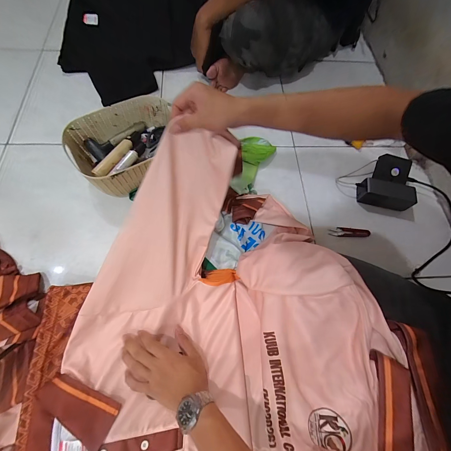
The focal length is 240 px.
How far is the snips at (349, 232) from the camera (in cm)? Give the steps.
Opposite edges: (328, 231), (370, 234)
Actual size ≈ 10.8 cm
Size in pixels = √((370 - 328)² + (234 - 231)²) = 42 px
Depth = focal length · actual size / size in pixels = 240 · 10.8 / 42 = 61.7 cm
